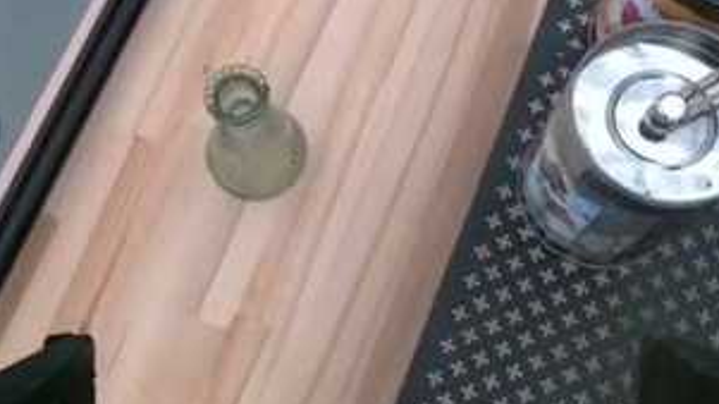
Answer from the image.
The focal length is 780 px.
The spot at (302, 245) and the spot at (610, 225) differ in depth, and the closer of them is the spot at (610, 225).
The spot at (447, 386) and the spot at (22, 175) differ in depth, and the closer of them is the spot at (447, 386).
The spot at (541, 206) and the spot at (364, 268) differ in depth, and the closer of them is the spot at (541, 206).
